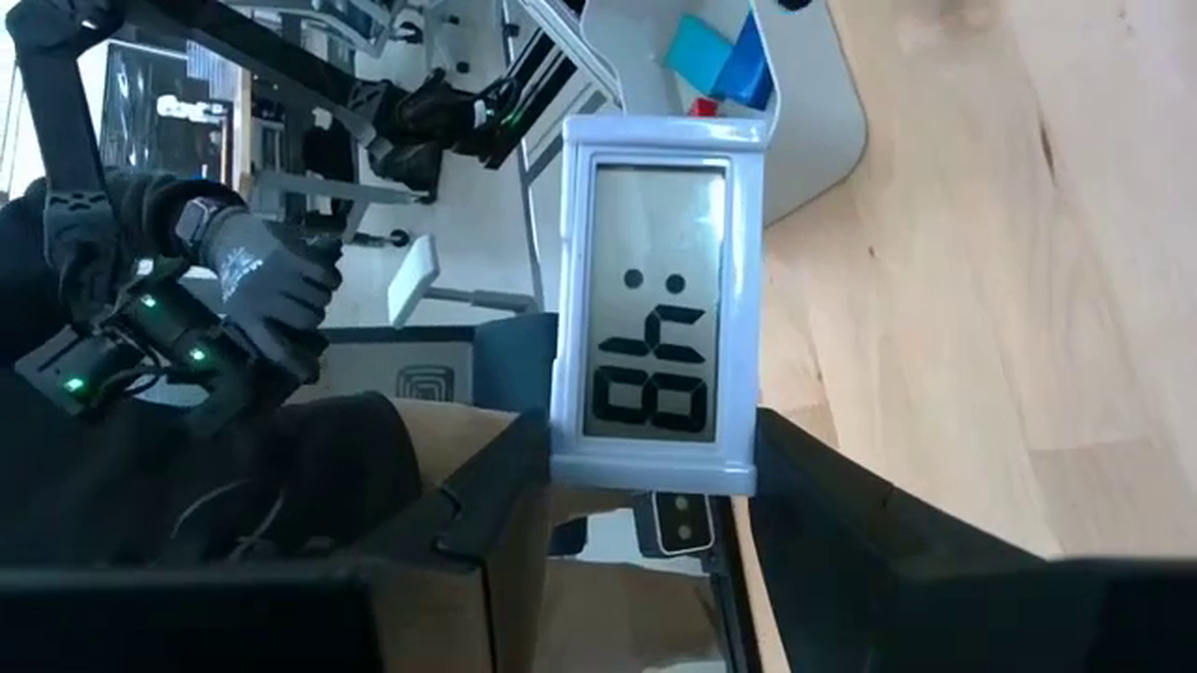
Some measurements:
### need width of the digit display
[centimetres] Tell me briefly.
Probably around 2.0 cm.

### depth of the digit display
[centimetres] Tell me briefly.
9.7 cm.

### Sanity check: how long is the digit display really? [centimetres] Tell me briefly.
Probably 4.3 cm.

